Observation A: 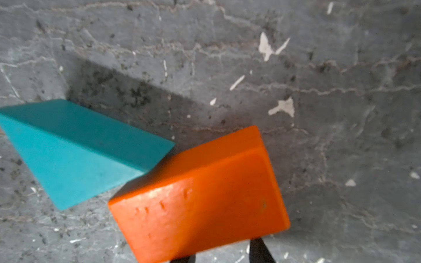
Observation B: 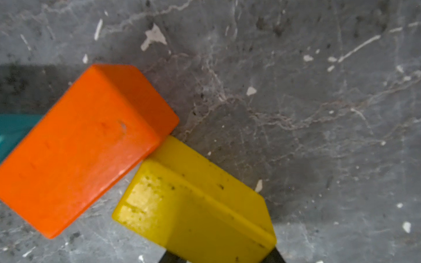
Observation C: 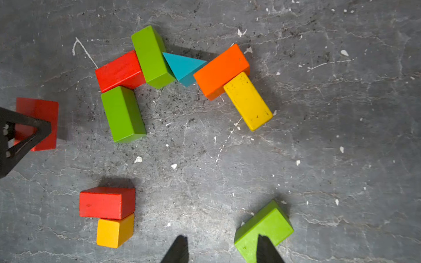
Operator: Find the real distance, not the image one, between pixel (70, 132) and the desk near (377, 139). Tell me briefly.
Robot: Roughly 15.8 inches in a straight line.
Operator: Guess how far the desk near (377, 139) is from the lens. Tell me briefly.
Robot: About 8.1 inches.
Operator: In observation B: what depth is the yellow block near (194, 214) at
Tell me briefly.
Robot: Depth: 2.8 inches.
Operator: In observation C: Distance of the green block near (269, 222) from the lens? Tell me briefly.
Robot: Roughly 7.9 inches from the viewpoint.
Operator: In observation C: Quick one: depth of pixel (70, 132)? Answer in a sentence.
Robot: That's 11.9 inches.
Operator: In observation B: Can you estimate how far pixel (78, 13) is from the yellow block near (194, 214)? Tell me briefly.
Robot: Best guess: 3.4 inches.
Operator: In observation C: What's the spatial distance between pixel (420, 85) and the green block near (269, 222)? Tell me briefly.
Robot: roughly 8.6 inches
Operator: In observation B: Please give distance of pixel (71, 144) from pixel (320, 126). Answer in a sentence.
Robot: I get 3.8 inches.
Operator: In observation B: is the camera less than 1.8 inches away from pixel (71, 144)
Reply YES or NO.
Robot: NO
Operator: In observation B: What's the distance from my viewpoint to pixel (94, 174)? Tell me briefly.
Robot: Maybe 2.7 inches.
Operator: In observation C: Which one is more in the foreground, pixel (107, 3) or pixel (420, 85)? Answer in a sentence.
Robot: Pretty sure it's pixel (420, 85).
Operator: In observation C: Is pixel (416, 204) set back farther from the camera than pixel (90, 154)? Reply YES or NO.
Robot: NO
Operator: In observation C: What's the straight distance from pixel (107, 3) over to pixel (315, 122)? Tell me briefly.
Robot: Roughly 12.7 inches.
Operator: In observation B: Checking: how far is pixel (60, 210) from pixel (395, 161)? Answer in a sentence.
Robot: I get 5.7 inches.
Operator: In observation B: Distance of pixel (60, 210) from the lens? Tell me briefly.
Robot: Depth: 2.9 inches.
